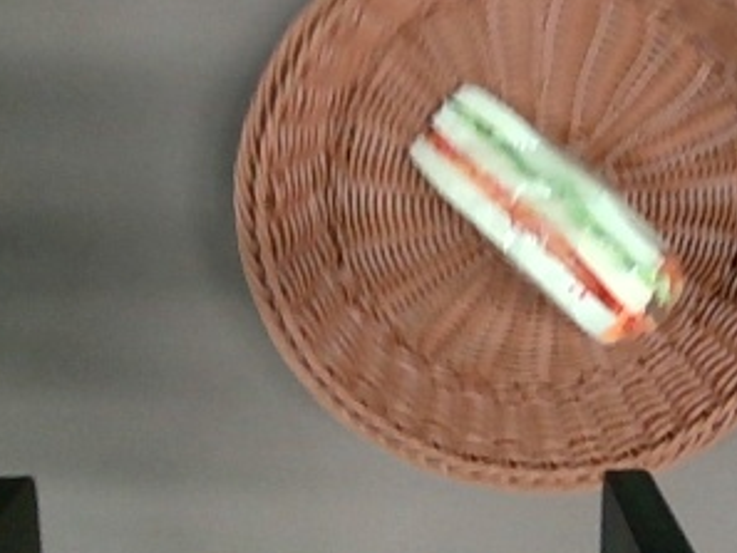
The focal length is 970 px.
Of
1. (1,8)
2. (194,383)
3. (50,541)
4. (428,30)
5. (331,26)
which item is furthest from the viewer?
(50,541)

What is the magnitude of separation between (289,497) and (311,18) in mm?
293

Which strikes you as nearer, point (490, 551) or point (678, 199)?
point (678, 199)

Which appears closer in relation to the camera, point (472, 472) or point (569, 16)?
point (569, 16)

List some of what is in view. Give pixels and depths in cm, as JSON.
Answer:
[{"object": "basket", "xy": [390, 306], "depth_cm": 52.1}, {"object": "sandwich", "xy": [542, 209], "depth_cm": 41.4}]

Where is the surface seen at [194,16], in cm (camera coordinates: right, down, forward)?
(-8.8, -13.3, 48.7)

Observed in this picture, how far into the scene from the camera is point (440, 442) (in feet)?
1.656

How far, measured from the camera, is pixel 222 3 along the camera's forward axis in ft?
1.586

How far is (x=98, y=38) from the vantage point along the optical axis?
49.7cm

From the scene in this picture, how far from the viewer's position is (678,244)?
487mm

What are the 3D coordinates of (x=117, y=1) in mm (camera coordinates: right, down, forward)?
(-128, -141, 489)

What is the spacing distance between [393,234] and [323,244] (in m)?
0.036

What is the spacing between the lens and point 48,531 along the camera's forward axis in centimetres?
61.5

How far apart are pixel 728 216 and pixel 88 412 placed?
1.231ft

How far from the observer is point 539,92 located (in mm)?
472

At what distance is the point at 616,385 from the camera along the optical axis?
51.5 cm

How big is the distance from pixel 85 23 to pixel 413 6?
6.76 inches

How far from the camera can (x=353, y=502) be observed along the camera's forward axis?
23.05 inches
